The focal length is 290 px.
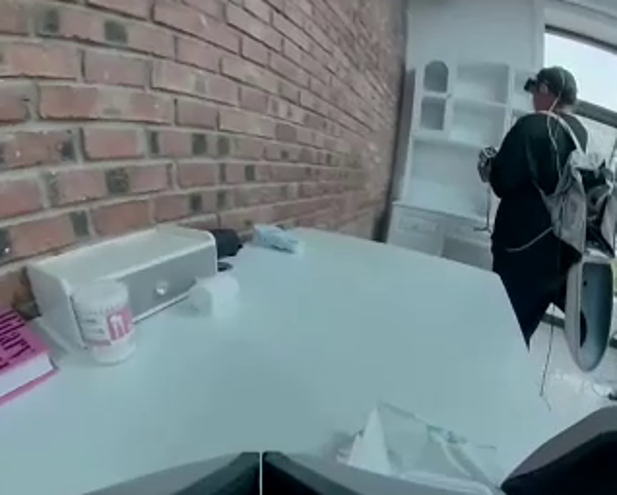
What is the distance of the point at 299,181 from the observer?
39.06 inches

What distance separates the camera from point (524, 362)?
13.91 inches

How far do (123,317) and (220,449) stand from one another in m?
0.156

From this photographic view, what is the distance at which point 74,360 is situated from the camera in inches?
8.91

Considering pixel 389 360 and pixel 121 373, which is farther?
pixel 389 360

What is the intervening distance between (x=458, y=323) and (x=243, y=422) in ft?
1.232

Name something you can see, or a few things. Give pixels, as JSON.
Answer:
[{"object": "person", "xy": [536, 198]}]

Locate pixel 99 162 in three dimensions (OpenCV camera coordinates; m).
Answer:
(-0.299, -0.141, 0.370)

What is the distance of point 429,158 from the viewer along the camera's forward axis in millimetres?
2360

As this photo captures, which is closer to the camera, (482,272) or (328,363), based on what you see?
(328,363)

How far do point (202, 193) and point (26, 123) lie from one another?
0.353 metres

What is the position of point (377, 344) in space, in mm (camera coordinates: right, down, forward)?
(87, 116, 346)

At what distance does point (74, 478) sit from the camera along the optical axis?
0.116 m

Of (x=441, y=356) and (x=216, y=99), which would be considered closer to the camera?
(x=441, y=356)

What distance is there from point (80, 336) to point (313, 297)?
0.325m

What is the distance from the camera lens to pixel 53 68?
0.279 m

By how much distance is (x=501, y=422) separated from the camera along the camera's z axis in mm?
238

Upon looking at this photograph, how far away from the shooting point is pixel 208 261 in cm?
42.5
